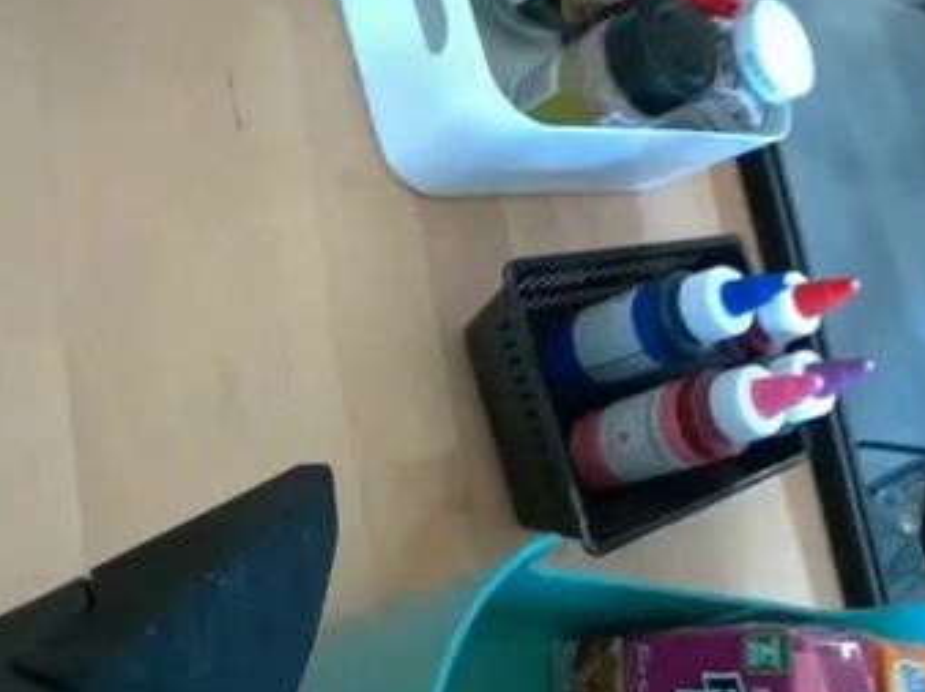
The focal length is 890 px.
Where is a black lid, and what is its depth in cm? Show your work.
Position in the image: (660, 36)
Opposite edges: (637, 6), (693, 97)
Size in the image = sqrt((693 - 637)^2 + (97 - 6)^2) = 107 px
Actual size: about 3.9 cm
Depth = focal length * actual size / size in the image = 890 * 3.9 / 107 = 32.4 cm
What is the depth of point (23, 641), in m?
0.064
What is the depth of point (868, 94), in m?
2.632
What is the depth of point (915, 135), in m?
2.767
